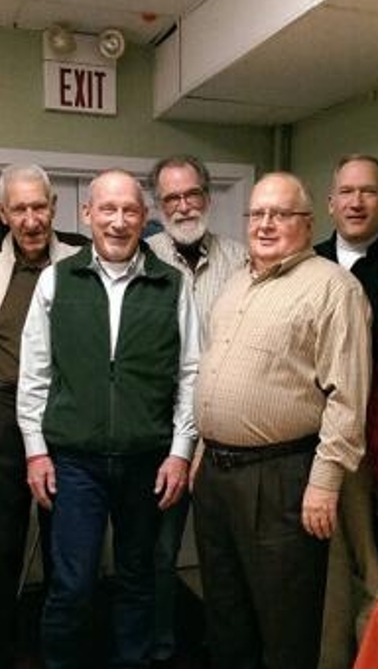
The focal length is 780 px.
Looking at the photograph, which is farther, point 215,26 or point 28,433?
point 215,26

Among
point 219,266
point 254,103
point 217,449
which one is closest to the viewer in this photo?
point 217,449

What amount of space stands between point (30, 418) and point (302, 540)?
0.82 m

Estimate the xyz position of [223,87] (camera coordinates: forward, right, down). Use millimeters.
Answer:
(2987, 128, -900)

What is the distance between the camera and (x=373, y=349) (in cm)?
220

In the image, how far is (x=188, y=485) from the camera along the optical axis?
7.48ft

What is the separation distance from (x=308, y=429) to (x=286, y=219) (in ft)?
1.78

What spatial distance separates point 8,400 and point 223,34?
55.0 inches

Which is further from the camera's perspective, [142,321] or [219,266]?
[219,266]

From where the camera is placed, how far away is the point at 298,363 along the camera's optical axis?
196 cm

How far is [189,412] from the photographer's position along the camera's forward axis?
7.25ft

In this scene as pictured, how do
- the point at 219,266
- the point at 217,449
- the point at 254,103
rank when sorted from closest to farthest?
1. the point at 217,449
2. the point at 219,266
3. the point at 254,103

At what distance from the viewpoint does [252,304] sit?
2040 mm

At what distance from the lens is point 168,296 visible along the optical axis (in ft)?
7.23

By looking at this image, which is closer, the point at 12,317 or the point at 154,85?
the point at 12,317

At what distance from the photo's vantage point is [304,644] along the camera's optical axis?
202 centimetres

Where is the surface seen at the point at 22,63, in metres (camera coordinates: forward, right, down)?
(3.21, -0.65, -1.05)

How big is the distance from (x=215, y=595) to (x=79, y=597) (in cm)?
38

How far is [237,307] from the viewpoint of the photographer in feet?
6.84

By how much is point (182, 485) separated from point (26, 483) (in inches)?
20.0

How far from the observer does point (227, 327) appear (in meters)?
2.08

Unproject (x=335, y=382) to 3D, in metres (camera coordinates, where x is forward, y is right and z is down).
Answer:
(1.91, 0.36, 0.12)

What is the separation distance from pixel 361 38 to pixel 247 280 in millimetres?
857
